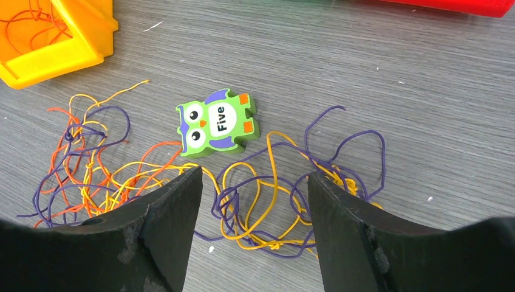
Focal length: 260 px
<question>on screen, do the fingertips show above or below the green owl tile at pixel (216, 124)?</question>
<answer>Below.</answer>
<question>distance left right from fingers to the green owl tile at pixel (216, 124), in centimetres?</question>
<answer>Left by 3.3cm.</answer>
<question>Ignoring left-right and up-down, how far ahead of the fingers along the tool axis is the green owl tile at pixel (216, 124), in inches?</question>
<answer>Approx. 2.9in.</answer>
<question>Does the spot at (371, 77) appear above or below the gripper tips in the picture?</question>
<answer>Above.</answer>
